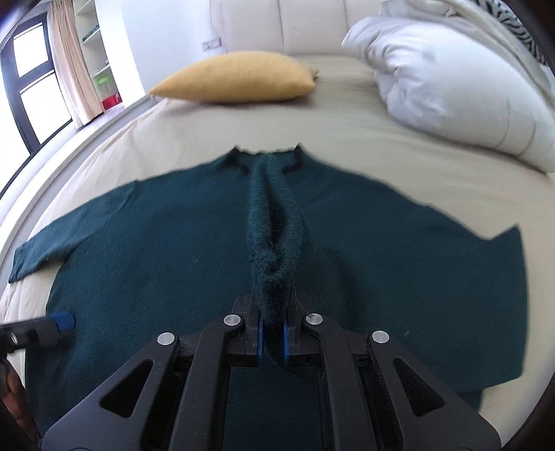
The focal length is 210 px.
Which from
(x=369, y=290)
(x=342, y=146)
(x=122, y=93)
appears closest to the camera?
(x=369, y=290)

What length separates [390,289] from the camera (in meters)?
0.151

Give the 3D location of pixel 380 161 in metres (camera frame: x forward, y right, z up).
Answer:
(0.262, 0.152, 0.088)

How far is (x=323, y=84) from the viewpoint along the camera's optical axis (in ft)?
1.881

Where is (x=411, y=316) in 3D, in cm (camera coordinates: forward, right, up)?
(12.9, 11.0, -7.3)

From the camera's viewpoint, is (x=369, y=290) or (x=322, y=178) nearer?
(x=369, y=290)

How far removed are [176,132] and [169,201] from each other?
25.9 cm

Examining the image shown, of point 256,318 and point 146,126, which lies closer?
point 256,318

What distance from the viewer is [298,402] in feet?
0.334

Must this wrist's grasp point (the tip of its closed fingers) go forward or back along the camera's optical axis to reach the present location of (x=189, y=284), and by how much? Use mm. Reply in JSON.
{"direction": "forward", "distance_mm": 44}

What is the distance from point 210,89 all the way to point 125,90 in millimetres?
1849

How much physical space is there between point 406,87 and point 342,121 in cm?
15.3

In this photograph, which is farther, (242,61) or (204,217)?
(242,61)

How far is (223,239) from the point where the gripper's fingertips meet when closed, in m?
0.088

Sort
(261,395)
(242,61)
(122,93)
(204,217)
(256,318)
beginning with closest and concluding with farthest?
(256,318), (261,395), (204,217), (242,61), (122,93)

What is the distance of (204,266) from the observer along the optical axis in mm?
184

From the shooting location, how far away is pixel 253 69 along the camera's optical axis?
43.0 cm

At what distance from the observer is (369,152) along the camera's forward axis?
0.278 meters

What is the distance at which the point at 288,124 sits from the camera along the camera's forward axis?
1.193 ft

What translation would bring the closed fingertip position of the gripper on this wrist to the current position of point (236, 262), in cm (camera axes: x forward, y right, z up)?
(5.1, -3.2, 0.3)

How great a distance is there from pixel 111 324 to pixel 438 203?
0.387 m

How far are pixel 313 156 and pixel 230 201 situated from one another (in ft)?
0.433

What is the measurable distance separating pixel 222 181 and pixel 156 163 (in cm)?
17.3

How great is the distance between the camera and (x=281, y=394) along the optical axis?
0.108 meters

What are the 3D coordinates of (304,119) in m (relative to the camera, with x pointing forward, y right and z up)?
(0.371, 0.062, 0.200)

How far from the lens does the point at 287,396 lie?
0.106 meters

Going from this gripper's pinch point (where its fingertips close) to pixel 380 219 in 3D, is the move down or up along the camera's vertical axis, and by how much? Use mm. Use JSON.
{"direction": "up", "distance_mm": 40}
